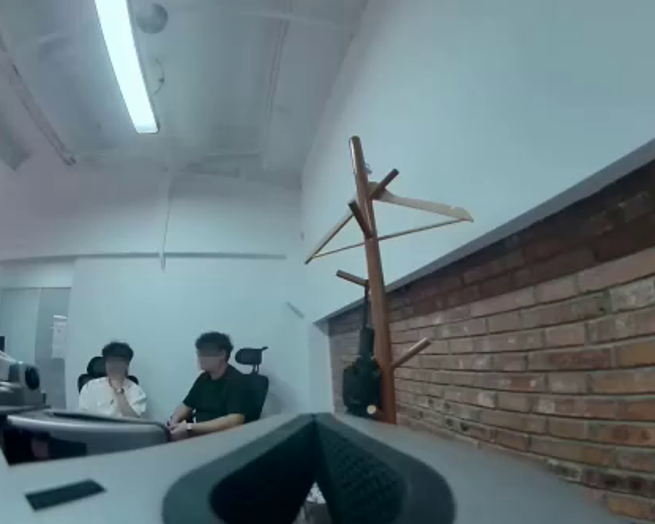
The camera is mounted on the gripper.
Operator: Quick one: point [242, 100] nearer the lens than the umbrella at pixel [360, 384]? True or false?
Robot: false
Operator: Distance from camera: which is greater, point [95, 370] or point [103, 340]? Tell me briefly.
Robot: Point [103, 340], I'd say.
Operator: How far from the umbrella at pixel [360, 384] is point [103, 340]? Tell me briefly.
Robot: Roughly 2.52 metres.
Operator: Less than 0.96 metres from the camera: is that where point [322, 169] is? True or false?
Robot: false
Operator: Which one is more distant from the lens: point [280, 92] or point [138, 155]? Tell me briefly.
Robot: It would be point [138, 155].
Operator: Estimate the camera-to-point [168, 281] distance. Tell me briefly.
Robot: About 2.02 metres.
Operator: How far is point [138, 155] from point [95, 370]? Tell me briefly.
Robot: 2.36 metres or so.
